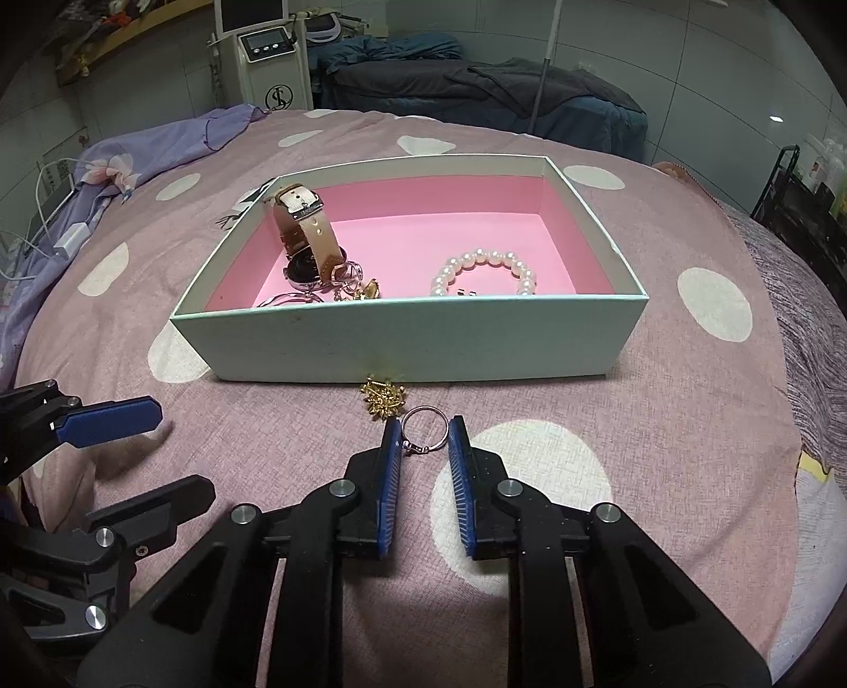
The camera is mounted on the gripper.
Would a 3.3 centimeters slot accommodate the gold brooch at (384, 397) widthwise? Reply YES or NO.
YES

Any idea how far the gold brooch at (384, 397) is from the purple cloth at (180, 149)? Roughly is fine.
57 centimeters

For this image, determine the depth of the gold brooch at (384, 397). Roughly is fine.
13 centimeters

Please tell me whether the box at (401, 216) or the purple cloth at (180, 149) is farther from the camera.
The purple cloth

